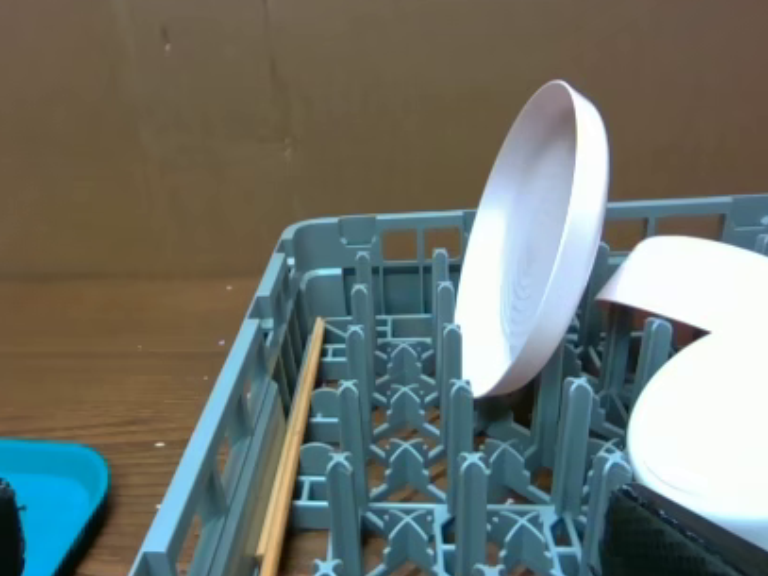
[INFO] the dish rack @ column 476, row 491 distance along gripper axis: 11 centimeters.
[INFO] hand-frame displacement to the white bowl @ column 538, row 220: Right by 14 centimeters, then down by 5 centimeters, then forward by 29 centimeters.
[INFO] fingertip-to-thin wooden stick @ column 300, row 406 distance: 29 centimeters.
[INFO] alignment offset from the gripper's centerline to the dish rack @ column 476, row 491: Right by 6 centimeters, then down by 10 centimeters.
